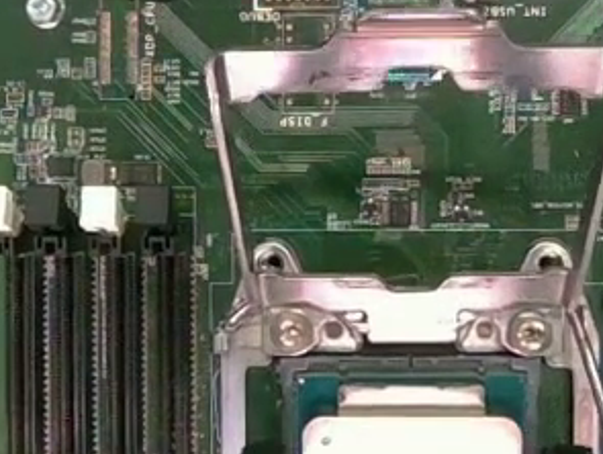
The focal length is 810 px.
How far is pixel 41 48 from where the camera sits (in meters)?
0.168

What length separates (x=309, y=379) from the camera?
6.38 inches

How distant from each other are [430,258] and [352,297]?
17 mm

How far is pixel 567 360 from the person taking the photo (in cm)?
16.0

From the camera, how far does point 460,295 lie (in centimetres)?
15.9

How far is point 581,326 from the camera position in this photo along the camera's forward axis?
160mm

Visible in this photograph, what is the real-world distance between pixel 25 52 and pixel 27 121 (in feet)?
0.047

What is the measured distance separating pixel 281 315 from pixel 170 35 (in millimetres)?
61

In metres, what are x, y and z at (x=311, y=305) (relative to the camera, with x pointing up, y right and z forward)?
(-0.015, 0.002, 0.162)

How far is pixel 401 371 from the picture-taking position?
160 mm

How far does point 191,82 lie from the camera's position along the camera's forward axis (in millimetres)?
165

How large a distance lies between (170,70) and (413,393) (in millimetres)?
80

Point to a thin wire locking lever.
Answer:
(591,377)

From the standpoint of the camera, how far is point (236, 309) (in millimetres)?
166

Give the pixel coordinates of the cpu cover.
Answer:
(413, 62)

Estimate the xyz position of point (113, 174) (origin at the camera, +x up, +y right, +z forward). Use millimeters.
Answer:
(11, -38, 168)
